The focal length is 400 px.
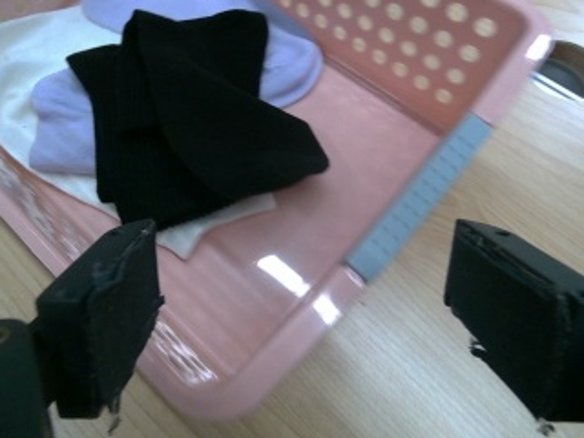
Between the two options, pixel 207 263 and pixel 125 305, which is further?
pixel 207 263

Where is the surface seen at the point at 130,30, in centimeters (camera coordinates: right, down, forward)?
(-9.4, -11.0, 22.4)

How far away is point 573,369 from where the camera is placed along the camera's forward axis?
6.7cm

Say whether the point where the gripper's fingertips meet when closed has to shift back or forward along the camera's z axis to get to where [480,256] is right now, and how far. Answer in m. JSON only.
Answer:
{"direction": "back", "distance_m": 0.028}

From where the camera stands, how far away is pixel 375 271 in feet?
0.427

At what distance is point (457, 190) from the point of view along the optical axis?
23.6 centimetres

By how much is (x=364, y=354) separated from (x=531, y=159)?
0.510 feet

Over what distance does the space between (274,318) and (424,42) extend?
0.166 m

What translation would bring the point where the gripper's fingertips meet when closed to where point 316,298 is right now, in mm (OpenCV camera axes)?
(6, 18, 13)

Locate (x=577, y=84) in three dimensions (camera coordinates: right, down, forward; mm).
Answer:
(188, -89, 273)

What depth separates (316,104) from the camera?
0.830 ft

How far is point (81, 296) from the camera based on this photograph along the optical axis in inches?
2.40

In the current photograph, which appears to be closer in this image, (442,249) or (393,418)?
(393,418)

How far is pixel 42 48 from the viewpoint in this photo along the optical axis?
0.856 feet

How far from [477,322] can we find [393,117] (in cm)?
18.6

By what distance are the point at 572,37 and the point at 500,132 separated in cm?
10.0

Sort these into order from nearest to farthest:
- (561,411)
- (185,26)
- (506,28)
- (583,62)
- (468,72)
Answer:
(561,411) → (506,28) → (468,72) → (185,26) → (583,62)

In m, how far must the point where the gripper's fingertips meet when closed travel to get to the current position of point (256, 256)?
0.105

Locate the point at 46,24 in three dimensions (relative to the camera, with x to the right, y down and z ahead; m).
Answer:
(-0.174, -0.138, 0.269)

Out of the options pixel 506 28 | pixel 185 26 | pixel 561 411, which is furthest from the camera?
pixel 185 26

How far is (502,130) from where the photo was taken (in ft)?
0.826

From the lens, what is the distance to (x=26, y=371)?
0.053m

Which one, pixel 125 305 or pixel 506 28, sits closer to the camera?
pixel 125 305

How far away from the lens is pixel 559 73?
276mm

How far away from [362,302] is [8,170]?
0.211 m

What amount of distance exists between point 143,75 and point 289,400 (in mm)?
188

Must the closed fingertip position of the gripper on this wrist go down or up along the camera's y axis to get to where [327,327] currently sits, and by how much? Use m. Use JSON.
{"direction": "down", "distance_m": 0.027}
